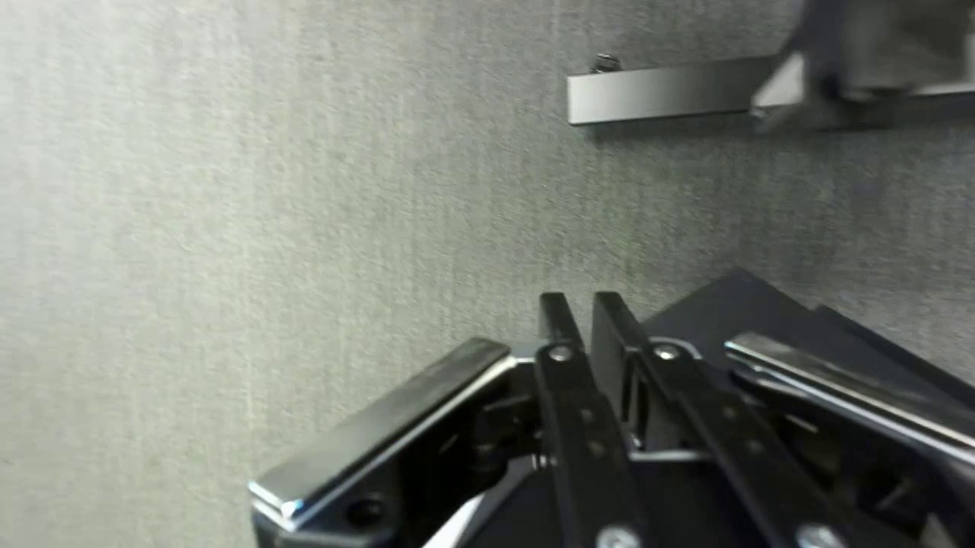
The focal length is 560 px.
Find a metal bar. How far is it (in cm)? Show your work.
Location: (663, 93)
Endpoints: (666, 67), (671, 117)
Size in pixels = sqrt((671 - 666)^2 + (117 - 67)^2) = 50 px
True size ≈ 7.0 cm
Distance = focal length * true size / size in pixels = 560 * 7.0 / 50 = 78.4 cm
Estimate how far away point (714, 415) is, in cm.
10.4
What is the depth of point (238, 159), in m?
1.119
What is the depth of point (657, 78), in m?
0.794
